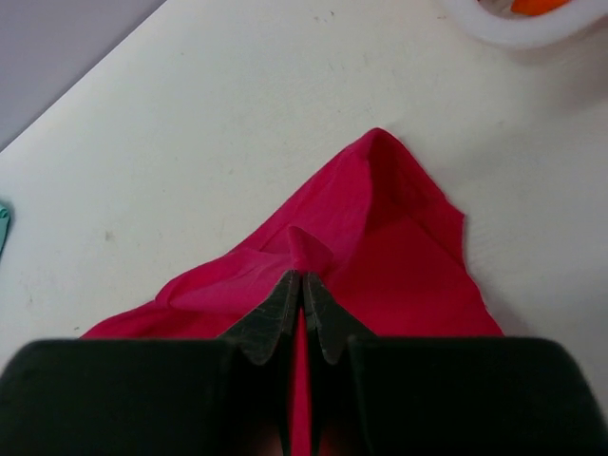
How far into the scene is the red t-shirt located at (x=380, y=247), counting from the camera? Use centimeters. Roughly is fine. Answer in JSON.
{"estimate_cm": 28}
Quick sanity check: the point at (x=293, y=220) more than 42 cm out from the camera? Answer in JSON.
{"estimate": false}
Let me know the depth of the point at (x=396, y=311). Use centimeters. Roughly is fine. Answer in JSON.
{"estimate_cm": 27}
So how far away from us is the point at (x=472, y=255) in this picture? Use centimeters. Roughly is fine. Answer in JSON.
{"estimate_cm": 26}
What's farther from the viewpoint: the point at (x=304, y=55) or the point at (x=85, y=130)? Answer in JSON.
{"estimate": "point at (x=85, y=130)"}
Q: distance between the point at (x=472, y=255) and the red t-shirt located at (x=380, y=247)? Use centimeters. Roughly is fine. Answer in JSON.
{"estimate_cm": 6}
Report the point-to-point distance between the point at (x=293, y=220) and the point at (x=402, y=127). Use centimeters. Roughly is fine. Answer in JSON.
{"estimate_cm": 12}
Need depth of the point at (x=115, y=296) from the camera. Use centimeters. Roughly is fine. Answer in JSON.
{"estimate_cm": 45}
